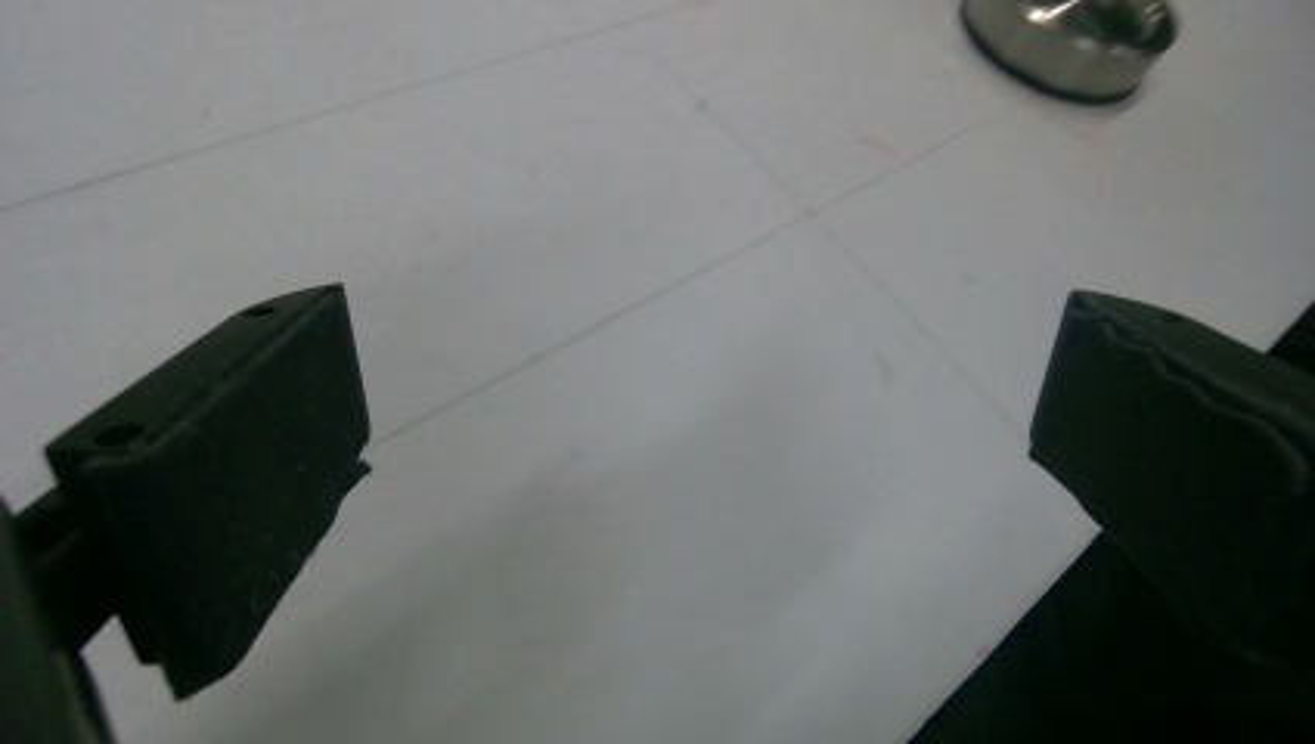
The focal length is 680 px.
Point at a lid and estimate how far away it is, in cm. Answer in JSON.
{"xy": [1071, 38], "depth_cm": 23.0}
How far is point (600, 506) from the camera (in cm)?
13.9
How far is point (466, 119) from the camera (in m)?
0.185
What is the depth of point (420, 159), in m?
0.175
